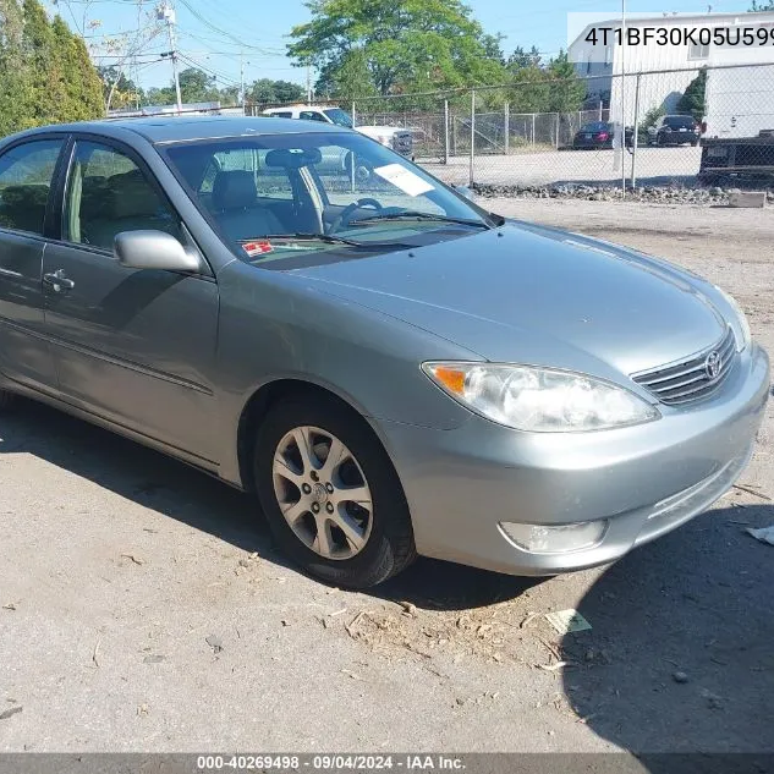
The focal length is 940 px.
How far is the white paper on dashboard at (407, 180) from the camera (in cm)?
474.6
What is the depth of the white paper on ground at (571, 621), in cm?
334.4
